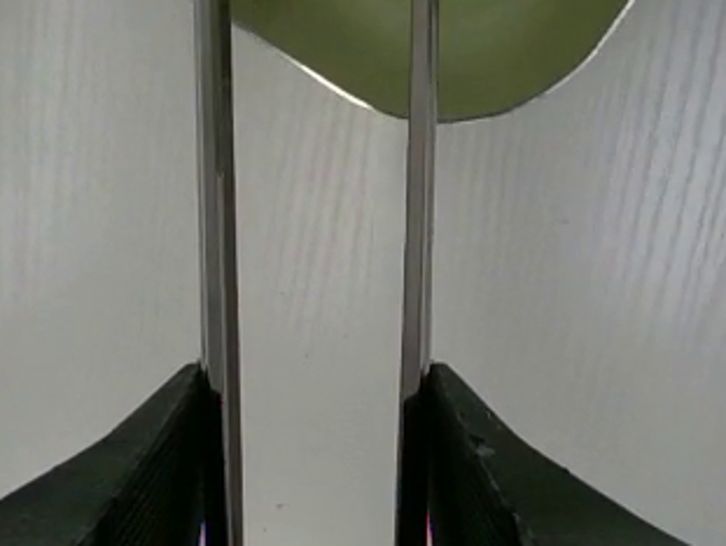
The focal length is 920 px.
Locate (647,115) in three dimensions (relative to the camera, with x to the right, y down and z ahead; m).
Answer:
(0.082, -0.045, 0.264)

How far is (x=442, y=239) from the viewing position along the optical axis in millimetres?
283

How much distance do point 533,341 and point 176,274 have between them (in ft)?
0.384

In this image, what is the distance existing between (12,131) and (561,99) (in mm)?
171

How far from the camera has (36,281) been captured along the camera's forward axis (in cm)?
30.5

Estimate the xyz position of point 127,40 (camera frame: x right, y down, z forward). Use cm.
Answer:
(-7.1, -7.0, 27.3)

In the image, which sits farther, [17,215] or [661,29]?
[17,215]

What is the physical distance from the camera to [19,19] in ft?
0.900

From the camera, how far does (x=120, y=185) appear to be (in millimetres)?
289

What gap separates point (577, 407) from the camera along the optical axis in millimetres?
298

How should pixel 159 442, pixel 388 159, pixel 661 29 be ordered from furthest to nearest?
pixel 388 159
pixel 661 29
pixel 159 442

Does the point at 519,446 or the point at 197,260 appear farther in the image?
the point at 197,260

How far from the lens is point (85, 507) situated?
0.086 meters

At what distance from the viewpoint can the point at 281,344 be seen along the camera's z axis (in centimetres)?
30.2

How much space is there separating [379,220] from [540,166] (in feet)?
0.168

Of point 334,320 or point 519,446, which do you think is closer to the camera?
point 519,446

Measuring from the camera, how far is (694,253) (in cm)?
27.6

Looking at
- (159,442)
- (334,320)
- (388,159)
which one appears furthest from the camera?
(334,320)

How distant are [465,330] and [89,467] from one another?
0.673 ft

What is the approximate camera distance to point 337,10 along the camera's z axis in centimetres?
25.6

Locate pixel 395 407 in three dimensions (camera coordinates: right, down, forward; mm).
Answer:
(11, 44, 305)

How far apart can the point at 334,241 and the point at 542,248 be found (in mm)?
64

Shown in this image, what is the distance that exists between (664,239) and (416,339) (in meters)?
0.082
